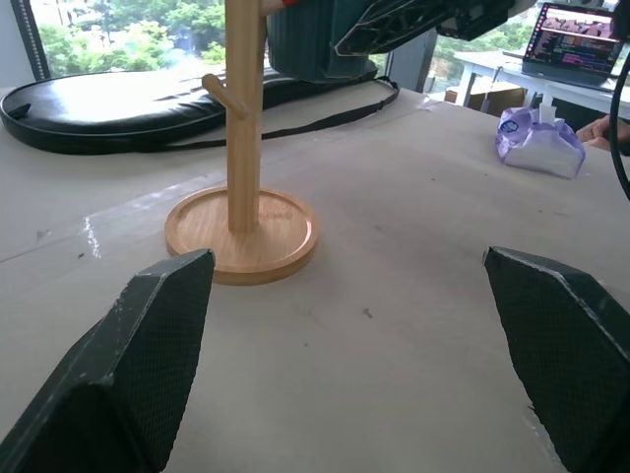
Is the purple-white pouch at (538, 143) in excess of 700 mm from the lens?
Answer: No.
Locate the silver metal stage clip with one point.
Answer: No silver metal stage clip visible.
